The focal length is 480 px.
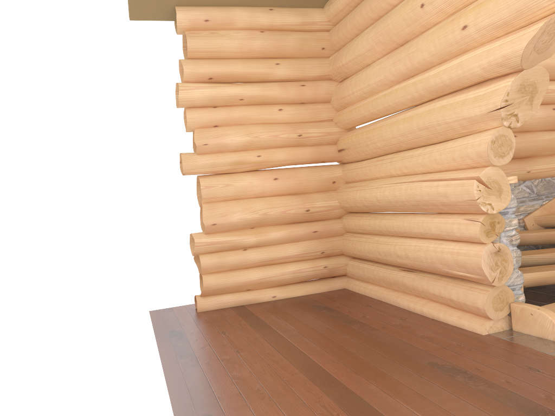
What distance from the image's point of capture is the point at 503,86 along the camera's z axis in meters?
4.30

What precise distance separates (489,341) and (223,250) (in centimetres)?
384

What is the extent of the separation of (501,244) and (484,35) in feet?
6.45

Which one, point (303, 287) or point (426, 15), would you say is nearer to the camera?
point (426, 15)

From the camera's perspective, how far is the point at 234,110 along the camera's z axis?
7.05 metres

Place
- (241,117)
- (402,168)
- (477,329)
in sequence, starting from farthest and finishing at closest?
1. (241,117)
2. (402,168)
3. (477,329)

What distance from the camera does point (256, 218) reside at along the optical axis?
708 cm

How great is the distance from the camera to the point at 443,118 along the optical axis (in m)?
5.06

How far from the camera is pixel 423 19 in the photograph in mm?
5197

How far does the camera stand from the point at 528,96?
4364 mm

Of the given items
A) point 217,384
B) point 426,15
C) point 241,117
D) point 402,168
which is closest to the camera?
point 217,384

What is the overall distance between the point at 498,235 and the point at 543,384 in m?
1.60

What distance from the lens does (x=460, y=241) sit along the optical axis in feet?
16.4

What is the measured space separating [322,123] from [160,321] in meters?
3.80

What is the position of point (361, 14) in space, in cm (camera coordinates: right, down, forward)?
(112, -258, 641)

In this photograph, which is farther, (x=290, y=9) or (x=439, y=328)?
(x=290, y=9)

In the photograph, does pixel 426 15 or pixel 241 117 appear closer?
pixel 426 15

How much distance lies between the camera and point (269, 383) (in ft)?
13.1

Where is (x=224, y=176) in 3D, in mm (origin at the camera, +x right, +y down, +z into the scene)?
(-782, -461, 7114)

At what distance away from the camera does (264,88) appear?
23.2 ft

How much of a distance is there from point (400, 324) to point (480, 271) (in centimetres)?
113

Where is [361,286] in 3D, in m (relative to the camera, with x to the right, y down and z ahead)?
(1.24, 1.16, 7.10)

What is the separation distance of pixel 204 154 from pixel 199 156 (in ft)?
0.29
